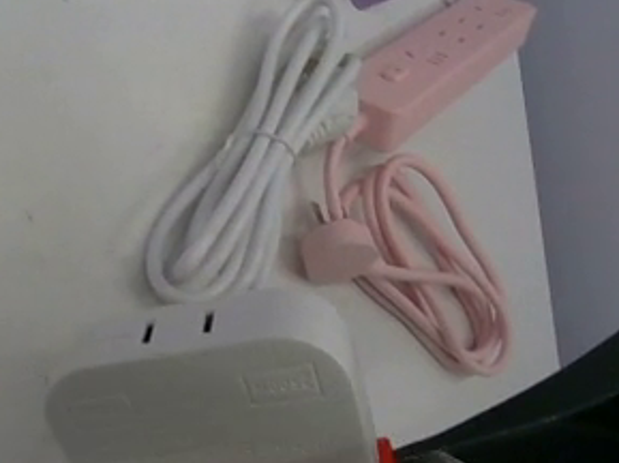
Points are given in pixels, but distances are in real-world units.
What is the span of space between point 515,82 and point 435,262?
0.20 metres

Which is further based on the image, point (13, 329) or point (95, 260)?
point (95, 260)

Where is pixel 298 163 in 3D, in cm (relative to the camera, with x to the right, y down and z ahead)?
(-0.7, -3.4, 44.6)

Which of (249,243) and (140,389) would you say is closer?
(140,389)

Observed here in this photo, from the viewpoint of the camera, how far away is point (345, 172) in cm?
47.7

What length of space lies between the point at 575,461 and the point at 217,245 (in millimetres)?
178

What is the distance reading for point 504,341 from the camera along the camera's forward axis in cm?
55.5

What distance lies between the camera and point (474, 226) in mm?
589

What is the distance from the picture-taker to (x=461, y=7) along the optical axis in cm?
56.2

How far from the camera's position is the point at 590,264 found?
2.338 feet

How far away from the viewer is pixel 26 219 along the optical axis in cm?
31.3

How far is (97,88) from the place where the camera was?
34.9 cm

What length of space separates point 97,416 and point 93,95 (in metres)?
0.21

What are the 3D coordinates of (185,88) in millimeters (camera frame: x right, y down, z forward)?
(-58, -65, 388)

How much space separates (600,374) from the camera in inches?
8.40

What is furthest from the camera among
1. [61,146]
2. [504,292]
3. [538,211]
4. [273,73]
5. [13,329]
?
[538,211]

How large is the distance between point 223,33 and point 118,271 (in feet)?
0.45

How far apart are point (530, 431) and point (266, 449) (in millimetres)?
77

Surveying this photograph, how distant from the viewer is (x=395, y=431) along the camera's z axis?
0.49 m

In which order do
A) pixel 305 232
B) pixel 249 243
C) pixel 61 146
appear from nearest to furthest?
pixel 61 146 < pixel 249 243 < pixel 305 232

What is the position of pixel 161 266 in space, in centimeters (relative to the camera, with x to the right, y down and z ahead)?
(-6.4, 1.5, 35.4)
